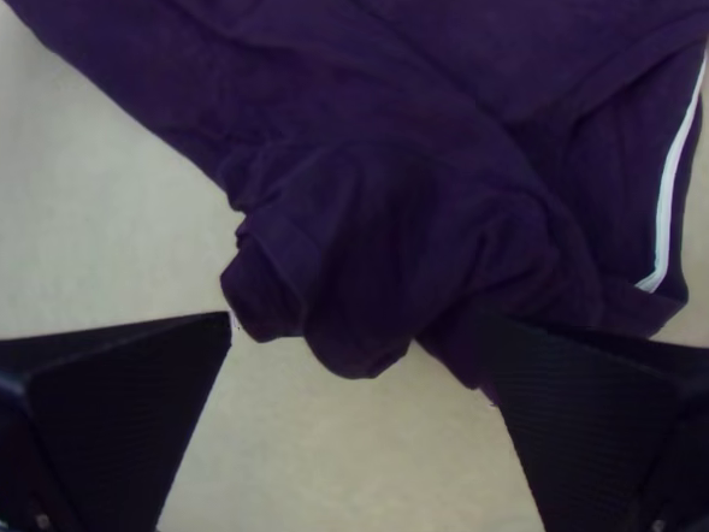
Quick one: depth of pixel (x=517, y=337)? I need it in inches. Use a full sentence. The distance from the camera to pixel (x=517, y=337) is 3.5 in.
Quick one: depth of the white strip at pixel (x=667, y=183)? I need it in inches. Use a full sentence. The distance from the camera to the white strip at pixel (x=667, y=183) is 6.3 in.
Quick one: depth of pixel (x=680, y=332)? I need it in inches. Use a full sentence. The distance from the camera to pixel (x=680, y=332) is 6.8 in.
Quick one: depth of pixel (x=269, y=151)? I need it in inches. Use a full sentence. The distance from the camera to pixel (x=269, y=151) is 6.7 in.
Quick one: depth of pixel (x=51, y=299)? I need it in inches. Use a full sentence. The distance from the camera to pixel (x=51, y=299) is 9.8 in.
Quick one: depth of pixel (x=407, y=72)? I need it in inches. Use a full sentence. The distance from the camera to pixel (x=407, y=72) is 6.2 in.
